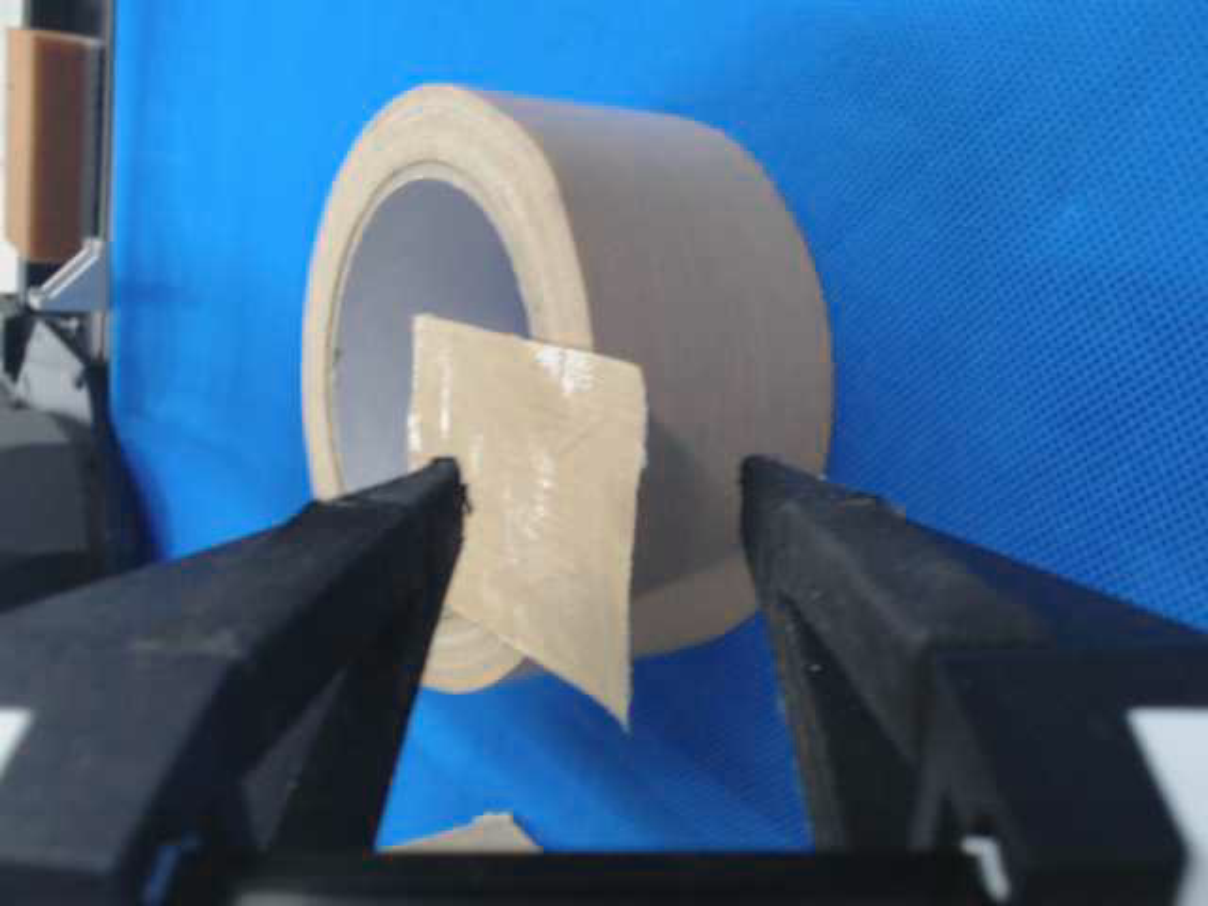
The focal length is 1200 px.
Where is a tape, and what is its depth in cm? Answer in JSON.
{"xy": [538, 499], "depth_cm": 16.3}
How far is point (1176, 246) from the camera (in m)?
0.135
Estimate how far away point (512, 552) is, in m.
0.169
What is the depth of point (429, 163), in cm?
18.8
